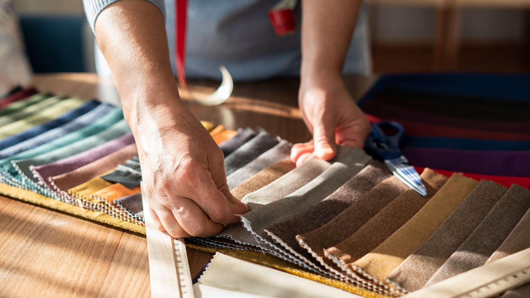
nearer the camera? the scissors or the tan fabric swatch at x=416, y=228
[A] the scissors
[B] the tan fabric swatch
[B]
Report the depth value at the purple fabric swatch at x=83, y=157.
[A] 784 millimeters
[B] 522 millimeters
[A]
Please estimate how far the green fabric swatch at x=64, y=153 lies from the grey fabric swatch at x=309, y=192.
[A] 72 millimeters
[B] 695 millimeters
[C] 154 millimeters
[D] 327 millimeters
[D]
